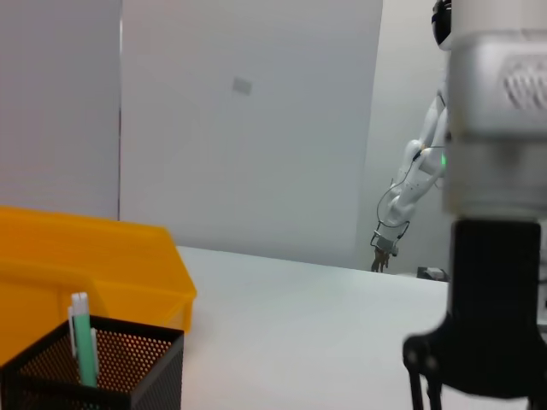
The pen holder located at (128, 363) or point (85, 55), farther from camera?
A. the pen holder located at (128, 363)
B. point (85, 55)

B

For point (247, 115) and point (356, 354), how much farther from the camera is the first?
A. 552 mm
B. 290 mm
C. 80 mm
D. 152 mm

B

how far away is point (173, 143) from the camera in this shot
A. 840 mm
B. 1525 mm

A

